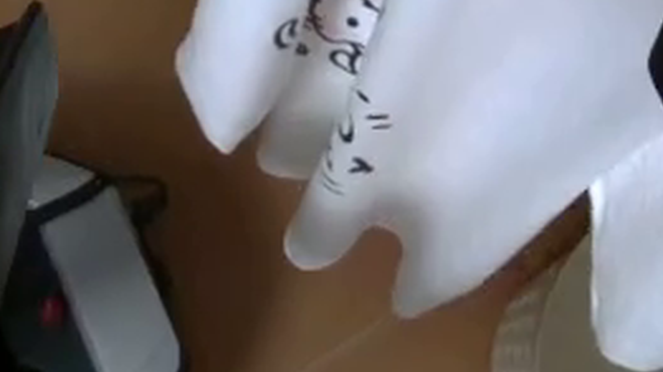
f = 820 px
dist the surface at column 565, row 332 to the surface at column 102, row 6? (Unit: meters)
0.88

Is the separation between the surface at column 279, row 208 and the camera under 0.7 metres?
No

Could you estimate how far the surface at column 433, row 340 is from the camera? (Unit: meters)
1.26

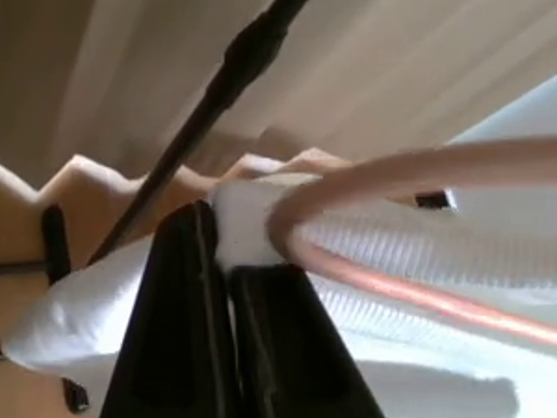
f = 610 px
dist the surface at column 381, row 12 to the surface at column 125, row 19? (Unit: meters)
0.38

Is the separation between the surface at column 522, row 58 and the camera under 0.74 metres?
No

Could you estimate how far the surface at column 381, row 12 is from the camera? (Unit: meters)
0.96

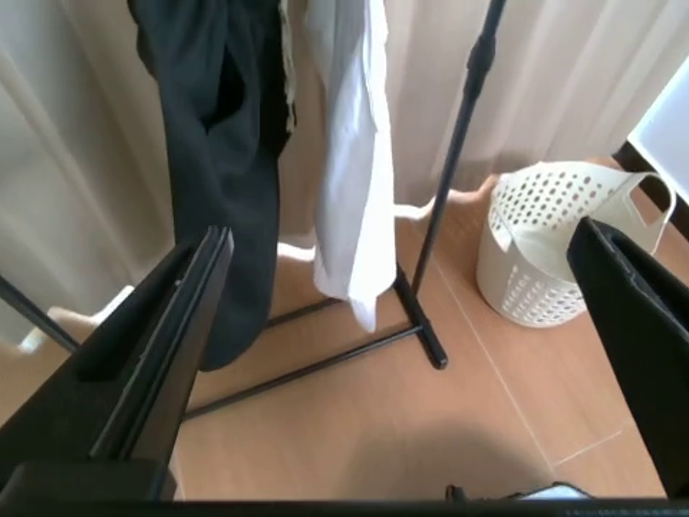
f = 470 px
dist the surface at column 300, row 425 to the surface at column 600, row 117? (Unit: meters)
1.27

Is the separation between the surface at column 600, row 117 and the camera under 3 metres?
Yes

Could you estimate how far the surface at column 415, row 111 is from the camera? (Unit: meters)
1.12

